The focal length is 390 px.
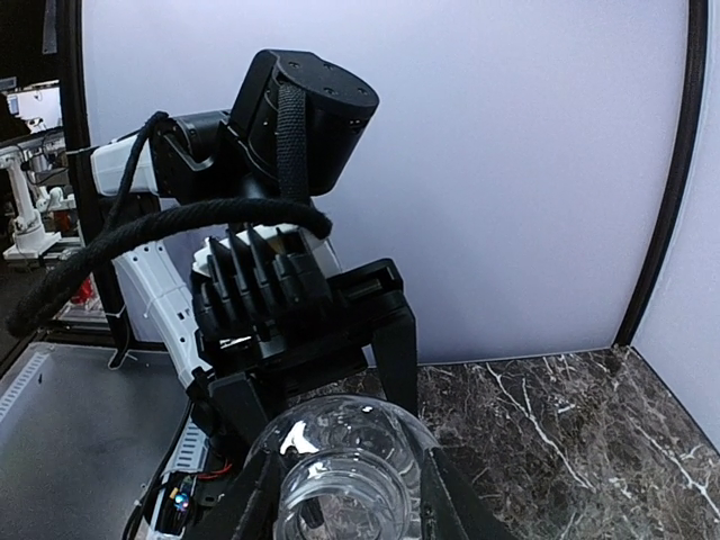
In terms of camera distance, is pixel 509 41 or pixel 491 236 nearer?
pixel 509 41

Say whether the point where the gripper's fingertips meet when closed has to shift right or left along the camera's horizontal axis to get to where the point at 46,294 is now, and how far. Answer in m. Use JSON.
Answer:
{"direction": "left", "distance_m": 0.078}

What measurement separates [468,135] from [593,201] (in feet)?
0.864

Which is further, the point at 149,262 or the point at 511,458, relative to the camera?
the point at 511,458

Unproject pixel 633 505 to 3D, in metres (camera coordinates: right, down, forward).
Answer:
(0.375, 0.309, 0.345)

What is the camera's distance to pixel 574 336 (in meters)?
0.684

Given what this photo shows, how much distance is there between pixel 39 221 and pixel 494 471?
1289mm

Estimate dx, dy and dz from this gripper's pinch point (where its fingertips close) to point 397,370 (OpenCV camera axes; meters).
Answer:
(0.021, -0.008, 0.070)

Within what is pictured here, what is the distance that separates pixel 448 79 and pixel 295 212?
43.9 centimetres

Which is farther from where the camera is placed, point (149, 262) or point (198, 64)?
point (198, 64)

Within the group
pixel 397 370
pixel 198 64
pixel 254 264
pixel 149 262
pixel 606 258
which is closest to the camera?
pixel 254 264

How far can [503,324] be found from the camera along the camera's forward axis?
2.126 feet

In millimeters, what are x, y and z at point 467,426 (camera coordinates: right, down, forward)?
(168, 222, 502)

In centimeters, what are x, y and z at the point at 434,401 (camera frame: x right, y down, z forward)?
(12.9, 19.6, 54.9)

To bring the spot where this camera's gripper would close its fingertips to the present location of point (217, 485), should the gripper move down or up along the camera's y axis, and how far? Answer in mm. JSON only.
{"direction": "down", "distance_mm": 204}

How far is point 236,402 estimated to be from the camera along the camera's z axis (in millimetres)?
158

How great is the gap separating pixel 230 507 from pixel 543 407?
589 mm

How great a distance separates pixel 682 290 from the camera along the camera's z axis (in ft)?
1.767

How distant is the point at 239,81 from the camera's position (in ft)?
1.467

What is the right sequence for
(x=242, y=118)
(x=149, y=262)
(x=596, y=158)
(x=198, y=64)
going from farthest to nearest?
1. (x=596, y=158)
2. (x=198, y=64)
3. (x=149, y=262)
4. (x=242, y=118)

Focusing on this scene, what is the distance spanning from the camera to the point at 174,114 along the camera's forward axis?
1.505 feet

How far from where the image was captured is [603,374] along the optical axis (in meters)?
0.582

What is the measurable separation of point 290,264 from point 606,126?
60.8 centimetres

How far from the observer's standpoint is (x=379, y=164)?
511 millimetres

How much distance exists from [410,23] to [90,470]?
28.47 inches

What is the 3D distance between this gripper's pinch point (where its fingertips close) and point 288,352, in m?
0.072

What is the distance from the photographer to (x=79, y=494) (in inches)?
13.74
